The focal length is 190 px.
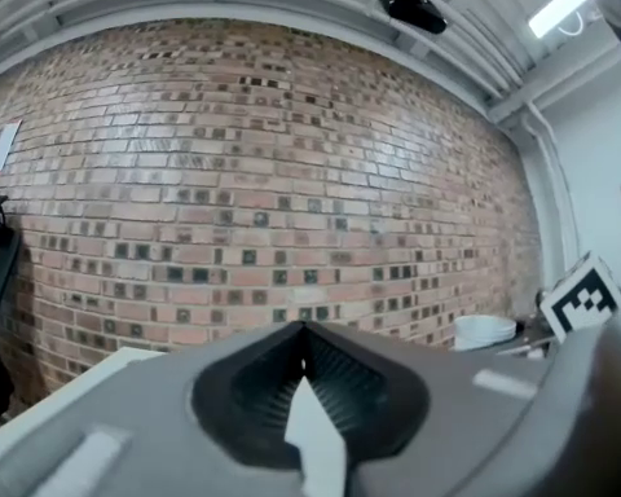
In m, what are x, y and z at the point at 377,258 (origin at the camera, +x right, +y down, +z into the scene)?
(0.232, 0.036, 0.668)

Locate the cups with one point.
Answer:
(484, 331)

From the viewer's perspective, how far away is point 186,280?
47.5cm

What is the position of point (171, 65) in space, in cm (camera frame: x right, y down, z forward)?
(-56.2, -74.1, 46.5)

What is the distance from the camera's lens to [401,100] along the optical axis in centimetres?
82.6

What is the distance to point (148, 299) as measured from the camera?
432mm

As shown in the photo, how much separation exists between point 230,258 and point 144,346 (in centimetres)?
36.7

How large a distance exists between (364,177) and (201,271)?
2.071 feet

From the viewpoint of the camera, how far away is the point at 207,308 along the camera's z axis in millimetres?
487

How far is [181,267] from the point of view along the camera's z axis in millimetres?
472

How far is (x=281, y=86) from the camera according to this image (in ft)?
2.001

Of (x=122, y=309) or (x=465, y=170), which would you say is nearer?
(x=122, y=309)

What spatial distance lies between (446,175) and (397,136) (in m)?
0.347

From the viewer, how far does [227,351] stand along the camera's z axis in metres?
0.074

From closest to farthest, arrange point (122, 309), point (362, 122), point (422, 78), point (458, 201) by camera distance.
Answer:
point (122, 309)
point (362, 122)
point (458, 201)
point (422, 78)

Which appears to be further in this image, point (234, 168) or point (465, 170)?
point (465, 170)

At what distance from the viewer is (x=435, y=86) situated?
1000 millimetres

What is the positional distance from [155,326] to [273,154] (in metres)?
0.636
